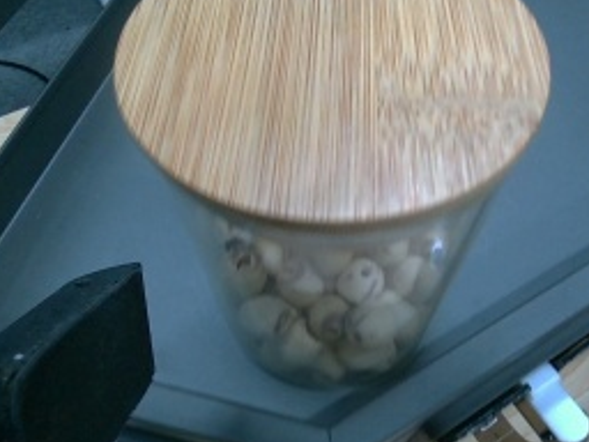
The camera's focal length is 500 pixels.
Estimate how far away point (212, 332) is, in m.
0.148
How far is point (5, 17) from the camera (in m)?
0.146
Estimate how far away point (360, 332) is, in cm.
10.3
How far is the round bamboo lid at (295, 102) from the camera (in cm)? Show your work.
Actual span: about 6.6 cm
Endpoints: (118, 102), (546, 102)
Span in pixels = 546 - 118 = 428 px
Distance from the camera = focal length * actual span / span in pixels = 500 * 6.6 / 428 = 7.7 cm
